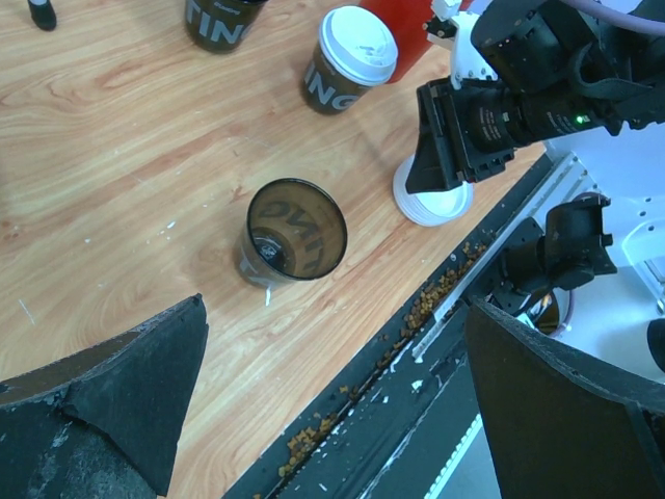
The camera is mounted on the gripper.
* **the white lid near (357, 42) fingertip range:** 38.1 cm.
